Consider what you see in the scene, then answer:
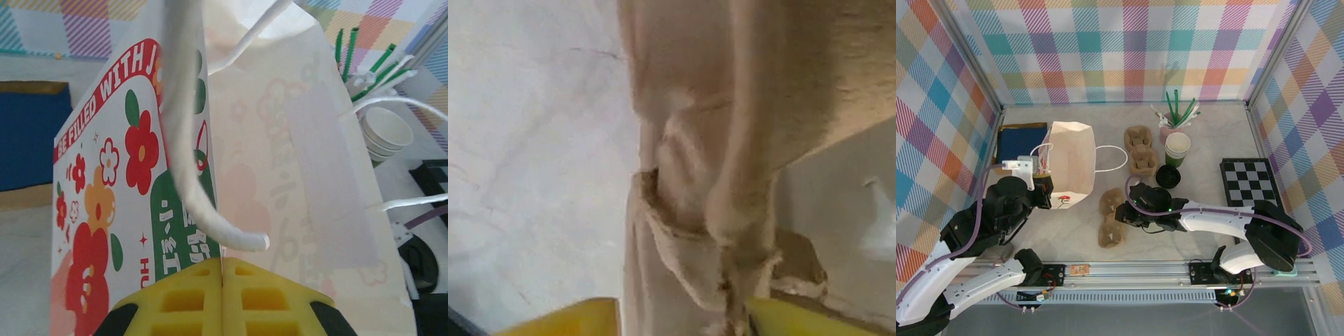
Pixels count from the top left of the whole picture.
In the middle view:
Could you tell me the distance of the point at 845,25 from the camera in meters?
0.088

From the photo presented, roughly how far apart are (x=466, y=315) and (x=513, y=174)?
0.110m

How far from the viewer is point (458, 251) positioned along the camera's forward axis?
0.319 meters

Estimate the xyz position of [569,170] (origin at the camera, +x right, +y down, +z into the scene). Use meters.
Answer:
(-0.039, 0.001, 0.234)

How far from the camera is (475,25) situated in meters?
0.256

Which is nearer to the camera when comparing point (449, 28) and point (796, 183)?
point (796, 183)

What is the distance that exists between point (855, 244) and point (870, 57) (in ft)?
0.253

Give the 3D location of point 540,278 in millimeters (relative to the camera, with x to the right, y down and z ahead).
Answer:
(-56, 47, 267)

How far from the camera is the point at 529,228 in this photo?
264 millimetres

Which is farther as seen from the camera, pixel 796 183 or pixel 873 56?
pixel 796 183

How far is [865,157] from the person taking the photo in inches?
5.81

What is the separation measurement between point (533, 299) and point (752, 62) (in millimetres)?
215

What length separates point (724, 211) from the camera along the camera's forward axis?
92 millimetres

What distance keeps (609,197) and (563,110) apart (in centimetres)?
3.7

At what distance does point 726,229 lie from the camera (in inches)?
3.68

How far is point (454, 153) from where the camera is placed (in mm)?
296

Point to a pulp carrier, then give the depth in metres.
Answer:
(788, 5), 0.086 metres

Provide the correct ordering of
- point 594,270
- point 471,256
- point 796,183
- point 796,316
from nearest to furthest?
point 796,316 → point 796,183 → point 594,270 → point 471,256
